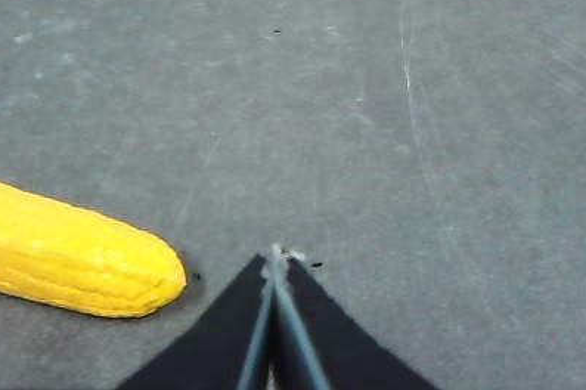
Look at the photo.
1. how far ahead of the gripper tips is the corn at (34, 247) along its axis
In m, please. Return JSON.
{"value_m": 0.114}
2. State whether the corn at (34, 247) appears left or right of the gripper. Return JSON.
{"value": "left"}
